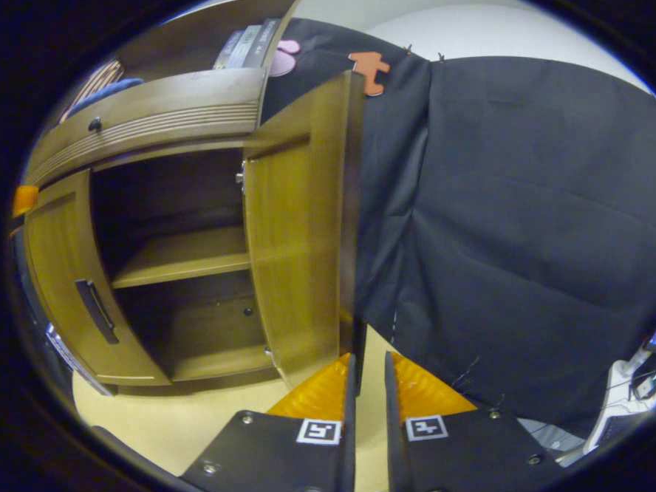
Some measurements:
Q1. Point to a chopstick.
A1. I can't spot any chopstick.

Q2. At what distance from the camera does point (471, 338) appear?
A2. Estimated at 0.718 m.

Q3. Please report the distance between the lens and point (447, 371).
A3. Maybe 0.842 m.

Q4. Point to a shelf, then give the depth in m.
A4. (183, 256), 0.390 m

